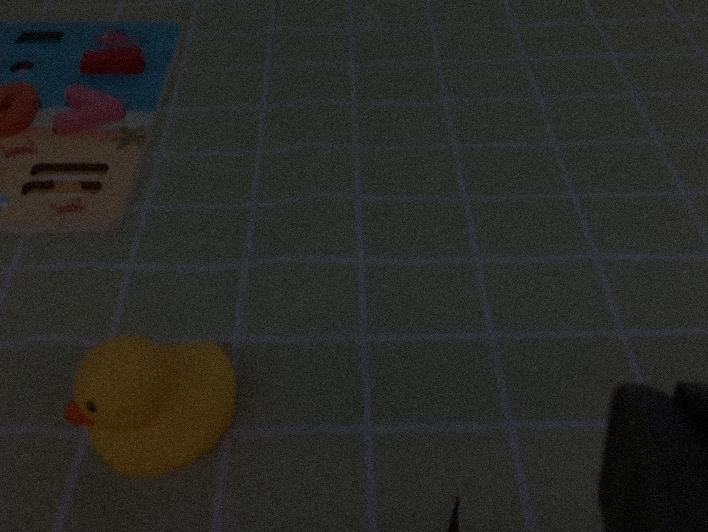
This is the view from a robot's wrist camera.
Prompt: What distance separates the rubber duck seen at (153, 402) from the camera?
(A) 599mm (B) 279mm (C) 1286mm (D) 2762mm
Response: (B)

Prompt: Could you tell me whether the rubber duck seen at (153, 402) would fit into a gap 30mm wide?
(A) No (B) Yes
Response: (A)

